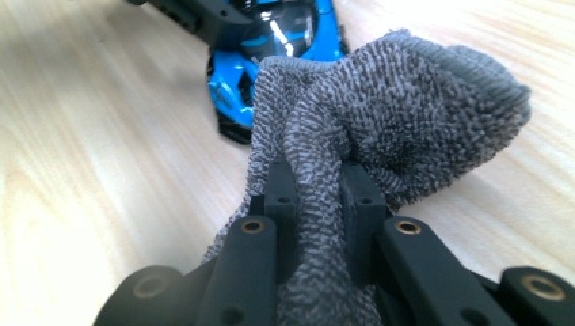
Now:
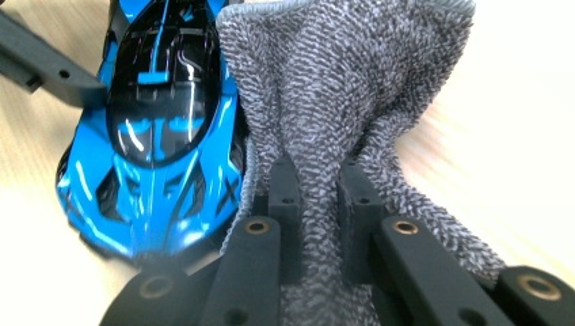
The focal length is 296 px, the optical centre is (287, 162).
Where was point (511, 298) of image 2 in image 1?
on the gripper
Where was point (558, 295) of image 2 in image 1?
on the gripper
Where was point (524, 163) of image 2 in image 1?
out of view
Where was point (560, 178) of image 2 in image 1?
out of view
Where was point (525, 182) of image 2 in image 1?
out of view
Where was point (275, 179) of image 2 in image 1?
on the gripper
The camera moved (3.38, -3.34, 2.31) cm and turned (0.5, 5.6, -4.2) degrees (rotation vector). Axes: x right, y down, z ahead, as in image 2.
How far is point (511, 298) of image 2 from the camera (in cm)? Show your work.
In image 1: it moves with the camera, so can't triangulate
Depth by eye ≈ 5.2 cm
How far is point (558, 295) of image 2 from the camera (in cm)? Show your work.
In image 1: it moves with the camera, so can't triangulate
Depth by eye ≈ 5.1 cm
